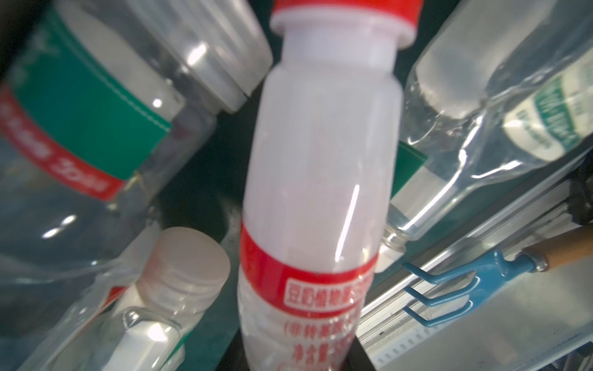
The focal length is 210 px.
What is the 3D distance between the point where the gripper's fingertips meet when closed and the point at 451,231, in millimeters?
159

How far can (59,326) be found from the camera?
6.5 centimetres

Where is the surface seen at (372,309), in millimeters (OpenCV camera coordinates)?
(79, 100, 206)

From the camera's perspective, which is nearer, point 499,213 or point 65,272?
point 65,272

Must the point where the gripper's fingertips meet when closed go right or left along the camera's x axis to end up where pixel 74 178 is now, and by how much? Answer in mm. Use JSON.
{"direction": "left", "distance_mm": 52}

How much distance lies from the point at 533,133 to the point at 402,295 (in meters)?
0.17

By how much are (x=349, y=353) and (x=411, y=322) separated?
0.708 feet

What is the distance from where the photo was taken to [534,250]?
0.19 metres

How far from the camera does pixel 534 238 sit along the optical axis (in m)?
0.20

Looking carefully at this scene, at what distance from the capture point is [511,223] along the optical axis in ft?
0.62

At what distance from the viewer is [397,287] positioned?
0.644ft

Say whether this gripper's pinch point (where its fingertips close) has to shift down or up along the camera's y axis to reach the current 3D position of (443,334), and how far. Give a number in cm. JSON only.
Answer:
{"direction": "down", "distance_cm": 11.1}

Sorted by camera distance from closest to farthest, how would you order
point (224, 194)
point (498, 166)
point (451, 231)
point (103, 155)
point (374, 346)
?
point (103, 155), point (498, 166), point (224, 194), point (451, 231), point (374, 346)

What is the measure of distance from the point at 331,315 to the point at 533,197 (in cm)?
22.7

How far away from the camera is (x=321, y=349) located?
0.06 meters

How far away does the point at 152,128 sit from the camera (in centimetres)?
5.0

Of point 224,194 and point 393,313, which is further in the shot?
point 393,313

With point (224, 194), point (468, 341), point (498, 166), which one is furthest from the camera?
point (468, 341)

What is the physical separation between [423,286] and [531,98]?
0.18 meters

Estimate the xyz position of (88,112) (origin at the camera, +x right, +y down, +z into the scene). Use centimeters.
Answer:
(-4.4, -1.8, 4.5)

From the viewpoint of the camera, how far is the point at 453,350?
30.7 centimetres

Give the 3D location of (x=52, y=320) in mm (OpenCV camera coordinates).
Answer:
(-74, 34, 63)

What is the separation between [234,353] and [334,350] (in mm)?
33

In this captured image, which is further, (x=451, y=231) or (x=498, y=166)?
(x=451, y=231)

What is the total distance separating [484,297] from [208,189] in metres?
0.25

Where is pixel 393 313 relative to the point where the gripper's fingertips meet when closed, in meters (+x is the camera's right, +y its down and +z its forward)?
(0.107, 0.060, 0.124)

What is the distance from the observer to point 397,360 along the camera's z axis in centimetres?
27.7
